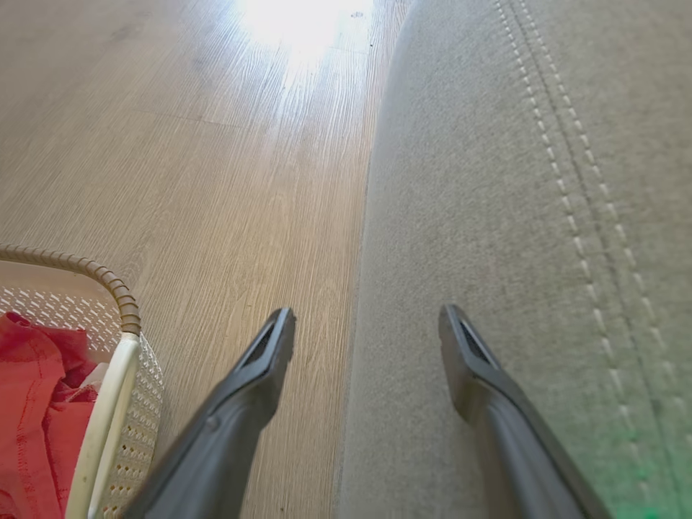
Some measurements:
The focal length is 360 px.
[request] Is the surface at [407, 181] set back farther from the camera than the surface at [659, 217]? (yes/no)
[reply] yes
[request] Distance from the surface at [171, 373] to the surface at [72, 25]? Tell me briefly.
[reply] approx 76.4 centimetres
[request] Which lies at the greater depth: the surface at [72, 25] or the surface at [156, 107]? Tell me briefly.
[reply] The surface at [72, 25], I'd say.
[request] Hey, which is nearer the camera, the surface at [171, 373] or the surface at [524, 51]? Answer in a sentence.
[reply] The nearer one is the surface at [524, 51].
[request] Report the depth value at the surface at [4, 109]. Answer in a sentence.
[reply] The surface at [4, 109] sits about 57.0 centimetres away.
